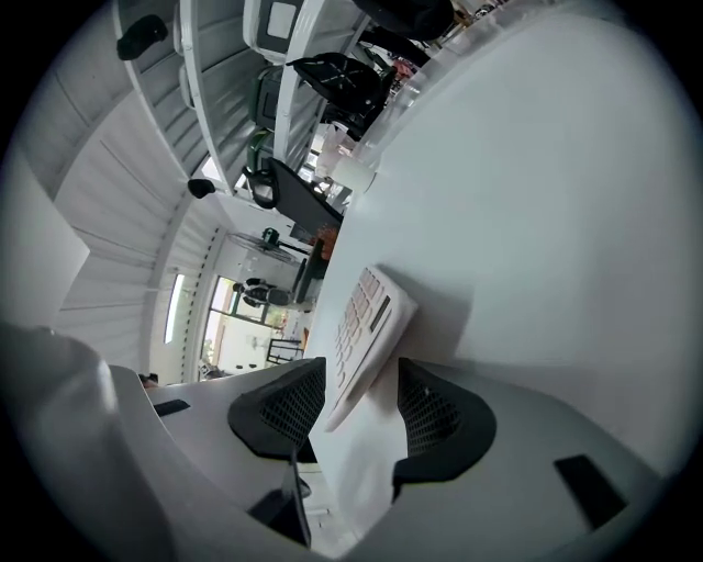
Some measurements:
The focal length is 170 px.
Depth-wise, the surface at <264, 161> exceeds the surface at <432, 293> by 25.6 inches.
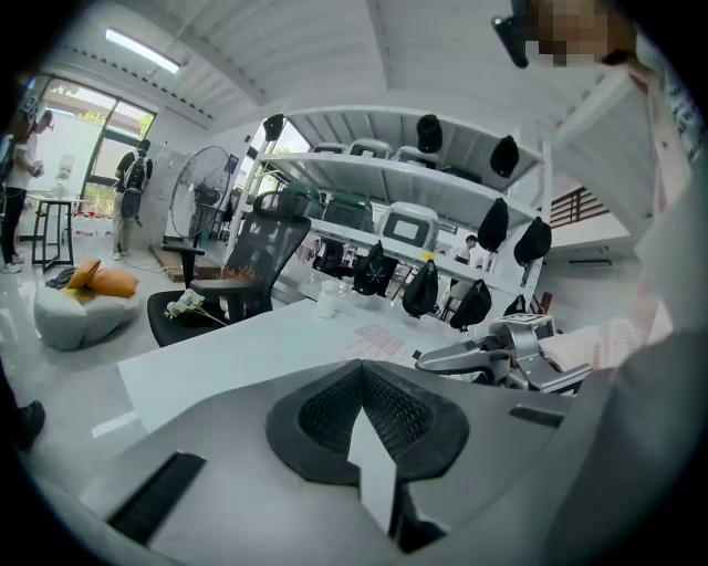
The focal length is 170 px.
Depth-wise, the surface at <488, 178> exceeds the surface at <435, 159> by 7.2 inches.
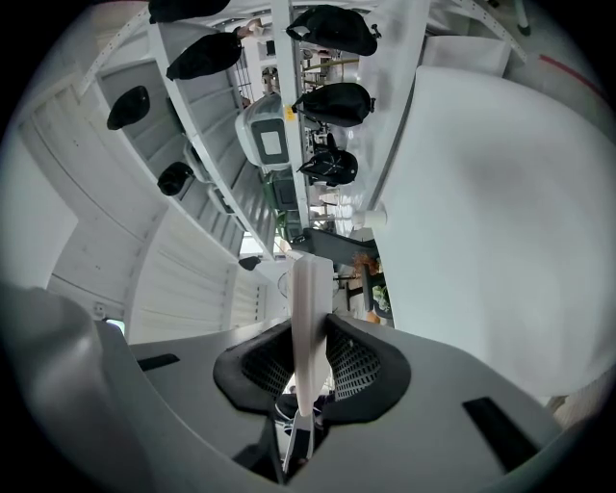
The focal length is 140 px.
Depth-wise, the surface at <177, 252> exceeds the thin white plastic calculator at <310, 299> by 61.0 inches.
